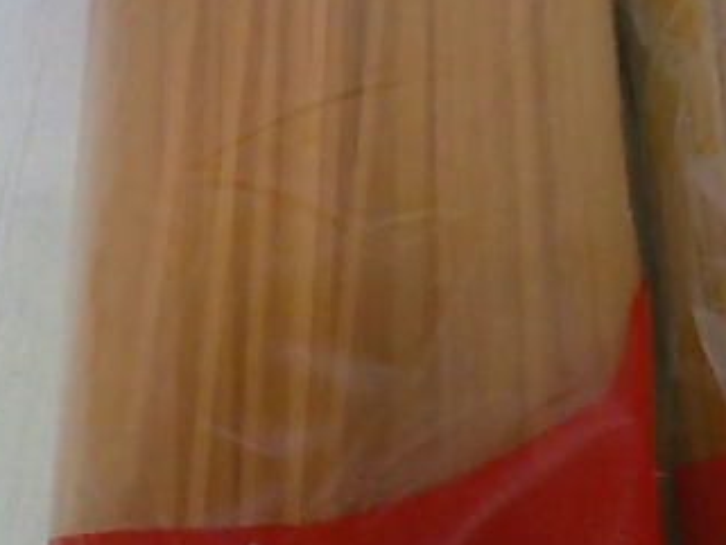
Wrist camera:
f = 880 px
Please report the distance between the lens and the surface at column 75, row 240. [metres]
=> ~0.124 m
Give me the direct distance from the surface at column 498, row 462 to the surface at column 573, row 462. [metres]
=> ~0.009 m
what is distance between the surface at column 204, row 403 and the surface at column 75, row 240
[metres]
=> ~0.041 m
